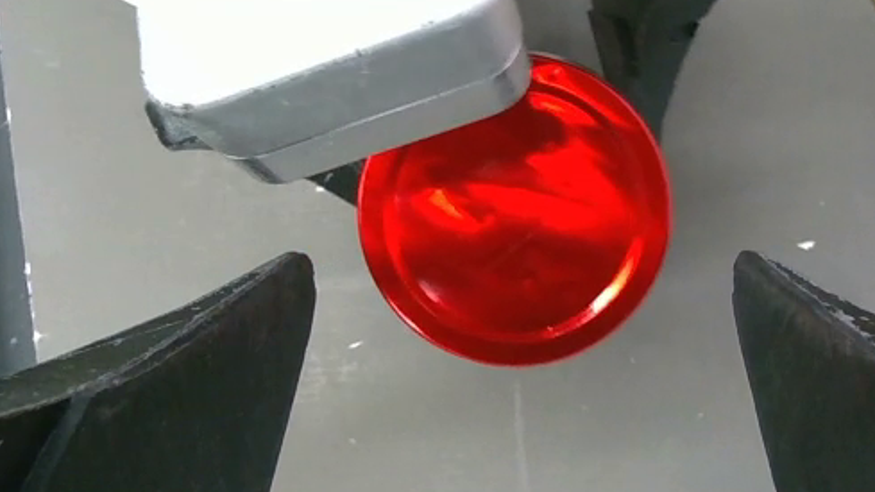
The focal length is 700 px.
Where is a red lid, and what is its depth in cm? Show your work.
Position in the image: (514, 228)
Endpoints: (393, 306), (655, 142)
Size in pixels = √((655 − 393)² + (306 − 142)²) = 309 px
Physical size ≈ 6.4 cm
Depth = focal length × physical size ÷ size in pixels = 700 × 6.4 ÷ 309 = 14.5 cm
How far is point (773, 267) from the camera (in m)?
0.14
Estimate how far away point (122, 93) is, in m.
0.27
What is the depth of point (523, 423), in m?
0.27
